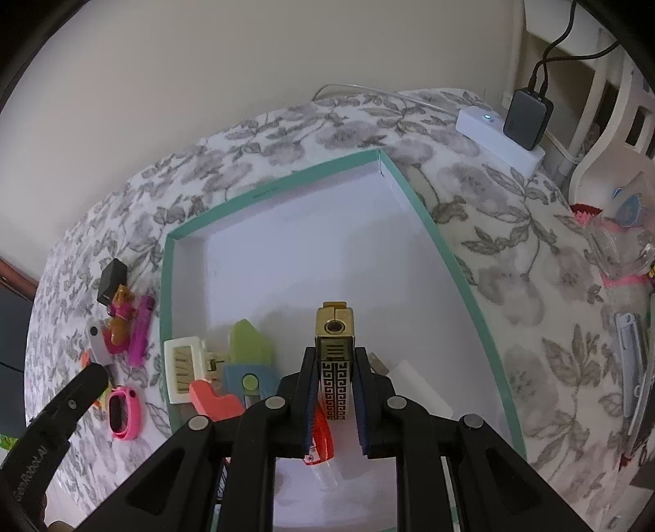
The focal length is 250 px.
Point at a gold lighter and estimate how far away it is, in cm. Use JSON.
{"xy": [335, 325], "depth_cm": 10.7}
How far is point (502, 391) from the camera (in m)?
0.12
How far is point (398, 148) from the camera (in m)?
0.24
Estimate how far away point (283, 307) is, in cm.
19.3
